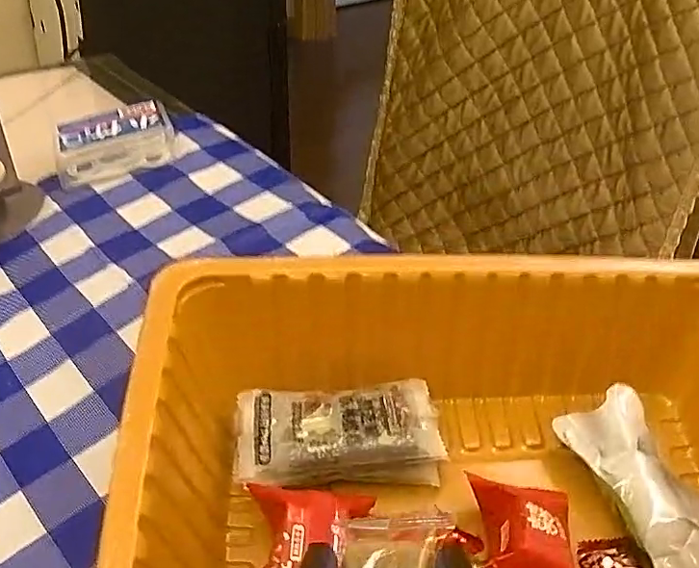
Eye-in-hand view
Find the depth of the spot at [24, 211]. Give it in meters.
approximately 0.458 meters
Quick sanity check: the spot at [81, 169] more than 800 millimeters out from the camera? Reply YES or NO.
NO
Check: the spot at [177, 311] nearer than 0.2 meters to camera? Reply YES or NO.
NO
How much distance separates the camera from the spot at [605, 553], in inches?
approximately 10.0 inches
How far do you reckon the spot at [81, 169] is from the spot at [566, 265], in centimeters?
approximately 33.5 centimeters
